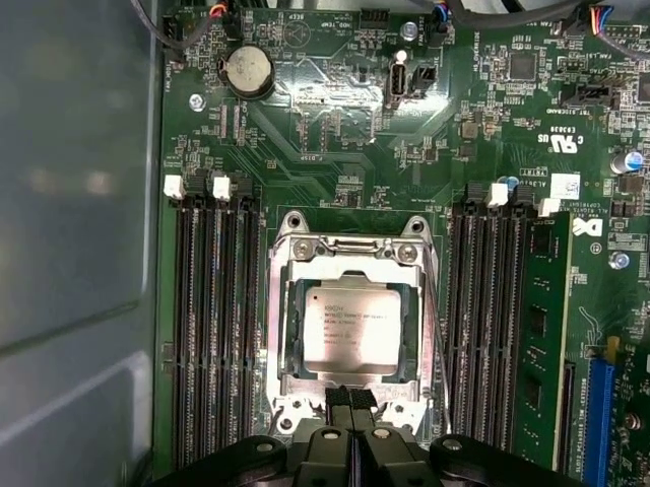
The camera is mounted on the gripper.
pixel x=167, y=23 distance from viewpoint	173mm
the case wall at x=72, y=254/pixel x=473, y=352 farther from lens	pixel x=473, y=352
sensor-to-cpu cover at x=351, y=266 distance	177mm
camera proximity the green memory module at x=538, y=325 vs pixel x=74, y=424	pixel x=74, y=424
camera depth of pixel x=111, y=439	161mm
